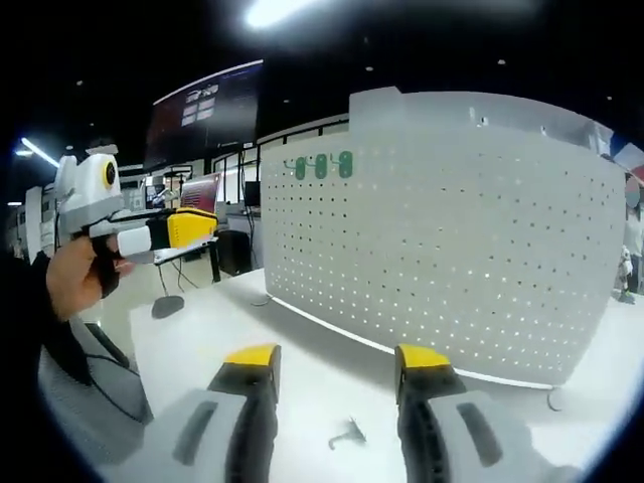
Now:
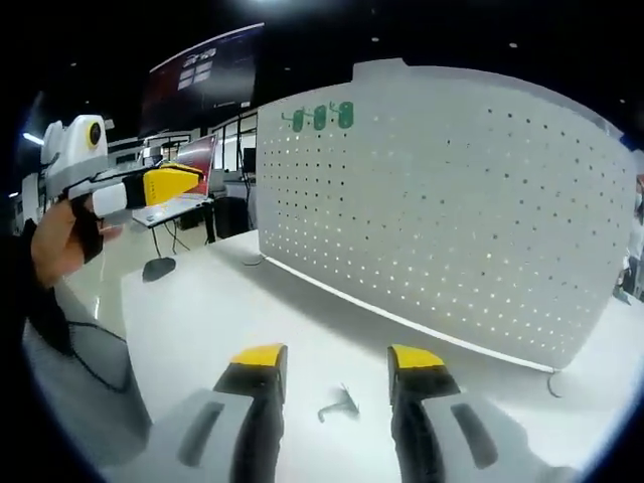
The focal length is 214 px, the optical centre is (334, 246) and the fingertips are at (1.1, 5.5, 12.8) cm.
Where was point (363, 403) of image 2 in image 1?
[370, 432]
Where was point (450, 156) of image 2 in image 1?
[445, 201]
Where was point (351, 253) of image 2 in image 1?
[355, 296]
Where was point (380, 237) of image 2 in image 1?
[382, 281]
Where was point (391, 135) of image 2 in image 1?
[390, 185]
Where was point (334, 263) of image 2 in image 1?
[339, 304]
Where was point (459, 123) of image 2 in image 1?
[453, 168]
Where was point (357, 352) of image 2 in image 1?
[364, 387]
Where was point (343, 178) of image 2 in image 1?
[345, 226]
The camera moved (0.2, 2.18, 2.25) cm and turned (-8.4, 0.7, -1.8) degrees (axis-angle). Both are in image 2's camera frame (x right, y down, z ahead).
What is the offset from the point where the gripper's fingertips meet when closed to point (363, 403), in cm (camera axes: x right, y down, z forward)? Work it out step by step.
Same point in image 1: (370, 432)
Lens distortion: too large to triangulate
Depth by eye ≈ 19.1 cm
Right of the camera ≈ 3.2 cm
Down from the camera ≈ 17.7 cm
Offset = (right, down, depth) - fingertips = (3.2, 17.7, 19.1) - (1.1, 5.5, 12.8) = (2.1, 12.2, 6.3) cm
Between the fingers? no
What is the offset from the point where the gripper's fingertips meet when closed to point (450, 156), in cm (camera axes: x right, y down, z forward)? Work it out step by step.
Same point in image 1: (445, 201)
Lens distortion: too large to triangulate
Depth by eye ≈ 21.4 cm
Right of the camera ≈ 14.0 cm
Down from the camera ≈ -11.0 cm
Offset = (right, down, depth) - fingertips = (14.0, -11.0, 21.4) - (1.1, 5.5, 12.8) = (12.9, -16.5, 8.6) cm
Between the fingers? no
